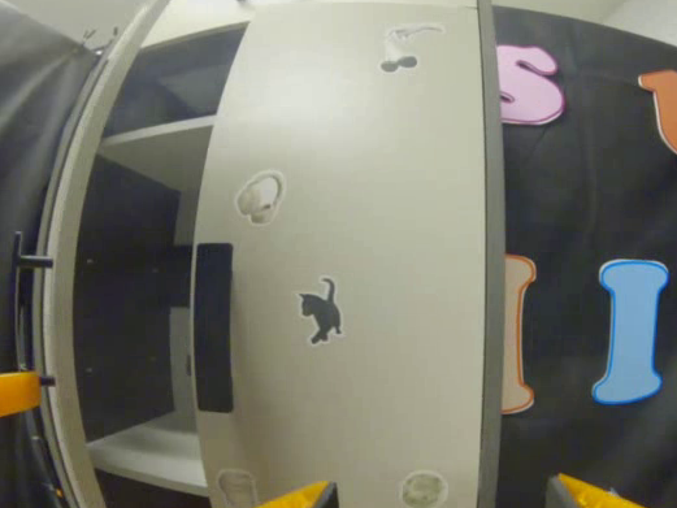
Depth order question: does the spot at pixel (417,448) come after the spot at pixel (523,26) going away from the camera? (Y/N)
N.
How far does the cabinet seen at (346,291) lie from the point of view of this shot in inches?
Roughly 13.7 inches.
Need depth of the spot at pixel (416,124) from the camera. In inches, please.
Roughly 14.4 inches.
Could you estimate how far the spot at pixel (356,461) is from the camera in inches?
Roughly 12.7 inches.
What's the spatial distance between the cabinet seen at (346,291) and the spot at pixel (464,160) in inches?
Roughly 6.6 inches.
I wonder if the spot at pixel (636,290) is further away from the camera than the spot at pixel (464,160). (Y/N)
Y.
